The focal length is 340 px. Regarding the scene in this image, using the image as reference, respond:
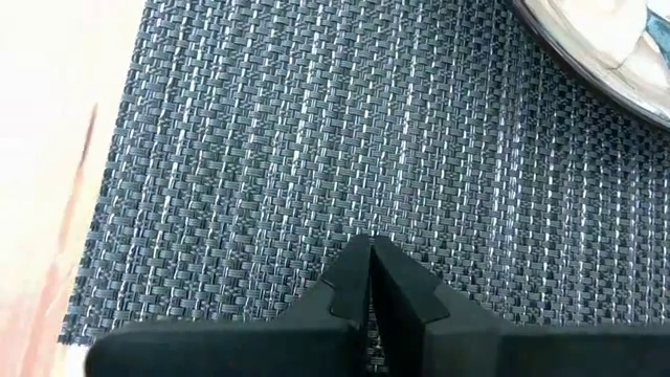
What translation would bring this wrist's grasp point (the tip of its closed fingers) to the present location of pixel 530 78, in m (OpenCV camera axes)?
(0.053, -0.057, 0.001)

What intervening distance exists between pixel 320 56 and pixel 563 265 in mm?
101

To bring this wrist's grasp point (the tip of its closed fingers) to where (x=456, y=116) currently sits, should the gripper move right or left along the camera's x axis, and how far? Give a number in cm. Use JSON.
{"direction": "right", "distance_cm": 2.8}

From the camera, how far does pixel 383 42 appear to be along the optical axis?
0.106 metres

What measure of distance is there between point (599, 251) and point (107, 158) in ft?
0.493

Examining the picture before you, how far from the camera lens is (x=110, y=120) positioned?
0.289ft

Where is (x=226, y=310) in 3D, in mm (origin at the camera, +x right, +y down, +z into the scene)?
(-30, 31, 90)

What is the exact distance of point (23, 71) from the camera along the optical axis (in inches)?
3.37

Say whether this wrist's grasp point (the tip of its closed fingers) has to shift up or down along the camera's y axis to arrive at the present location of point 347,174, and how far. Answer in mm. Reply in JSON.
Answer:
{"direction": "up", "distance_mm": 25}

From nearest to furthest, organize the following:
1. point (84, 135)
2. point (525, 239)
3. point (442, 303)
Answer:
point (442, 303)
point (84, 135)
point (525, 239)

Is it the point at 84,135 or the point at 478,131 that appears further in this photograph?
the point at 478,131

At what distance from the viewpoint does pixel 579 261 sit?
10.9 cm

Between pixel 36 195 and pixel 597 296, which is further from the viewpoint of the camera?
pixel 597 296

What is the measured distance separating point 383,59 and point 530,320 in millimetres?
93

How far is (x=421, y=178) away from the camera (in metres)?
0.104

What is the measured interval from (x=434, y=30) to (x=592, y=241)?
86 millimetres

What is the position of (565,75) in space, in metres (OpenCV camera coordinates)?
(0.076, -0.039, 0.112)

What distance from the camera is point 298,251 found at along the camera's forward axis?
3.80 inches

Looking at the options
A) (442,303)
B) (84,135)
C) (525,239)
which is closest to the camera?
(442,303)

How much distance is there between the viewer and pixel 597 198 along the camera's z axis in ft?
0.365

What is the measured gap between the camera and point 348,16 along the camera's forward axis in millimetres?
105

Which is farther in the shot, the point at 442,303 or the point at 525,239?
the point at 525,239

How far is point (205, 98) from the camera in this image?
0.094 meters

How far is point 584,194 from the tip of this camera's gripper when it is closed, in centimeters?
7.4

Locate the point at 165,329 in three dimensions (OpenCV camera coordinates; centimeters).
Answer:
(-1.8, 1.4, 3.4)

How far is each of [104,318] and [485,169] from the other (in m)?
0.115
